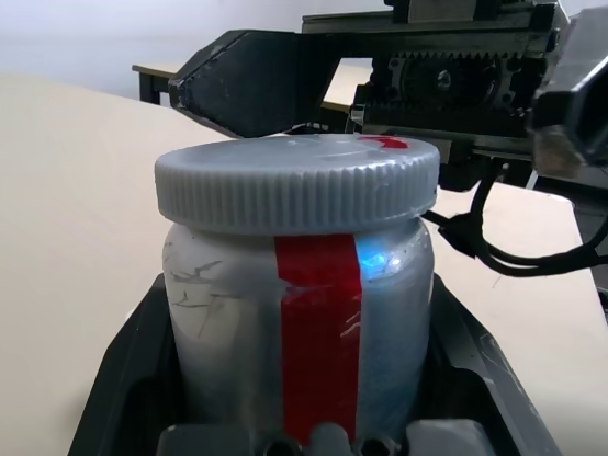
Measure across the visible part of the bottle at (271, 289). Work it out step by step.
True size ≈ 4.9 cm
Endpoints: (167, 289), (430, 289)
Size in pixels = 430 − 167 = 263 px
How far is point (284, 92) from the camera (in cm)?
17.0
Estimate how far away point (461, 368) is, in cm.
7.4
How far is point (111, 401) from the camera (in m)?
0.07
